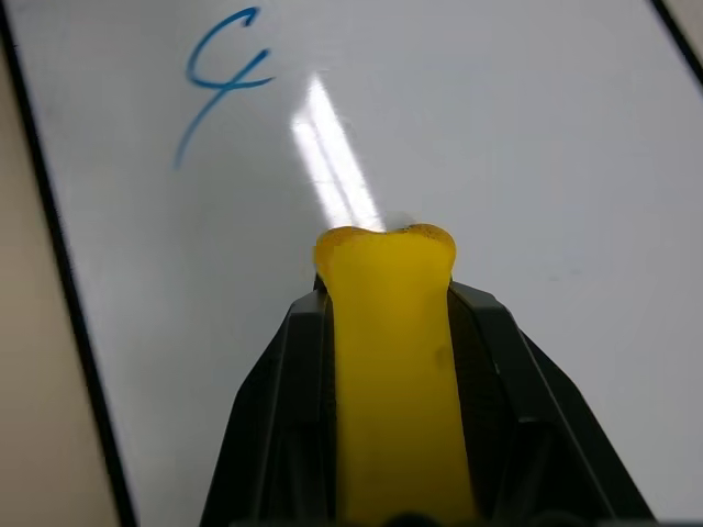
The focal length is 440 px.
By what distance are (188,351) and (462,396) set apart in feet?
0.25

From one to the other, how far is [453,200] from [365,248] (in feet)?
0.15

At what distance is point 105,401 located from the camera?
118mm

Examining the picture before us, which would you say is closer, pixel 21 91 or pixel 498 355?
pixel 498 355

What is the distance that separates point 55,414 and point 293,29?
13.4cm

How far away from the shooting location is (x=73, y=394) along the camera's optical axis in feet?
0.40

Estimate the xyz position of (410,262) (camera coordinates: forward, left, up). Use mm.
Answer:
(94, -14, 0)

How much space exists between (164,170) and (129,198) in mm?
13

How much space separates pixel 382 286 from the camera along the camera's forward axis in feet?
0.30

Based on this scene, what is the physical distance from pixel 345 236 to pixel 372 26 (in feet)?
0.27

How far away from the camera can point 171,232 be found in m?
0.13

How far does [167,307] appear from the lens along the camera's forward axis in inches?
4.81

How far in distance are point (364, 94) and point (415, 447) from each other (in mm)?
103

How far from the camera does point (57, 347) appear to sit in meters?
0.12

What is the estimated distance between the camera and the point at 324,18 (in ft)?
0.45

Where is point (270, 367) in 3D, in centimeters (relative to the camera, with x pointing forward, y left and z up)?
(7.0, 1.2, -1.7)

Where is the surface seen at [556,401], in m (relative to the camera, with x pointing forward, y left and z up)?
(0.063, -0.031, -0.020)

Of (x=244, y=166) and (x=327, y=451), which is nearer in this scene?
(x=327, y=451)

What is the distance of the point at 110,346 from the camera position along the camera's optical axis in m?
0.12

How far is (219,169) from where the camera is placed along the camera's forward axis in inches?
5.08

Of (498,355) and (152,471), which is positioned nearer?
(498,355)
